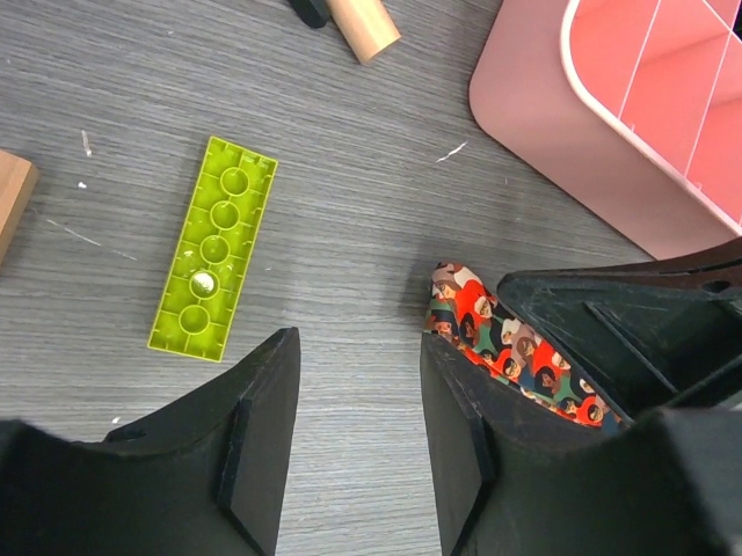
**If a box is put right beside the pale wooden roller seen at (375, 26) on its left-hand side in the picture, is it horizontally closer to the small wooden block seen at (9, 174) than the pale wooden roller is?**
yes

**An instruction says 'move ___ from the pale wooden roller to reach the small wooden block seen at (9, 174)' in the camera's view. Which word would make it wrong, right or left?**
right

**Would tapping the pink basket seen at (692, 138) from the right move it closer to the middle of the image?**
yes

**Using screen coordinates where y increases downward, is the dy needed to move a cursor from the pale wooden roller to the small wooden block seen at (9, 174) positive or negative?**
positive

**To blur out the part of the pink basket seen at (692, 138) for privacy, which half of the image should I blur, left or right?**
right

